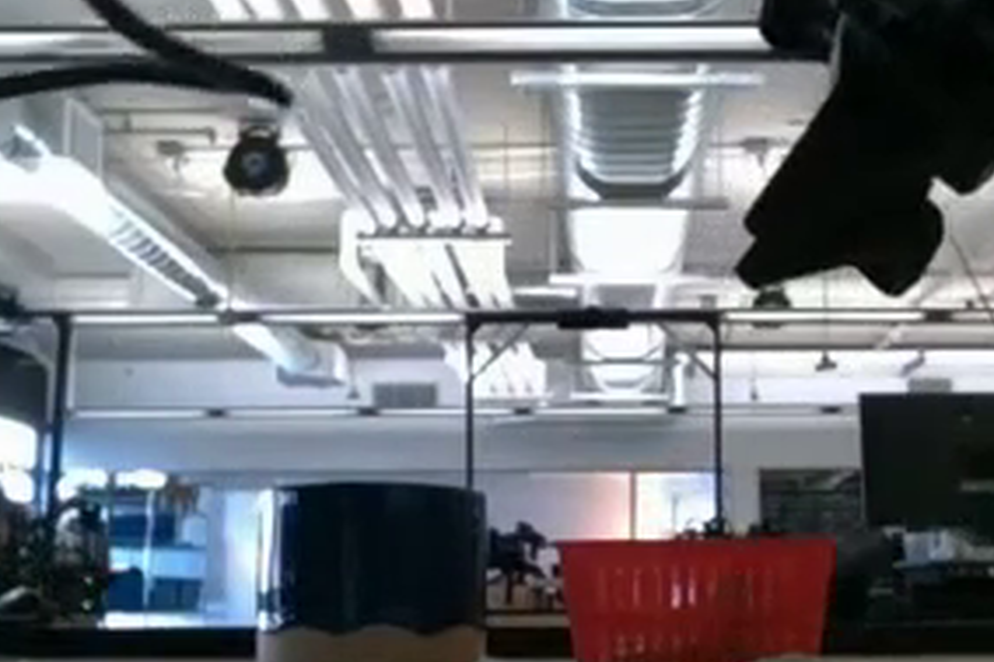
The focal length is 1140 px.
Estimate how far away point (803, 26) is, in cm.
44.3
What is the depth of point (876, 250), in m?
0.43
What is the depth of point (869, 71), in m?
0.38
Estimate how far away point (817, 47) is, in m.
0.45
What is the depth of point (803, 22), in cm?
44.1
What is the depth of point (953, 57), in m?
0.37
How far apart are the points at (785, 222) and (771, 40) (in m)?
0.12
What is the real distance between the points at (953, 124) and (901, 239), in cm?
6.6
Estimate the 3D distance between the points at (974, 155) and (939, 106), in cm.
5.8
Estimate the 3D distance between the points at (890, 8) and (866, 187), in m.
0.07
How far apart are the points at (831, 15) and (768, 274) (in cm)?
10.6
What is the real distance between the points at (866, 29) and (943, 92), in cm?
3.4
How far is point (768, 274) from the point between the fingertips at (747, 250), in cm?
1.7
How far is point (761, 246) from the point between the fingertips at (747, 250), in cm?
1.9
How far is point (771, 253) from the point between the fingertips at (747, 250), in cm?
2.0
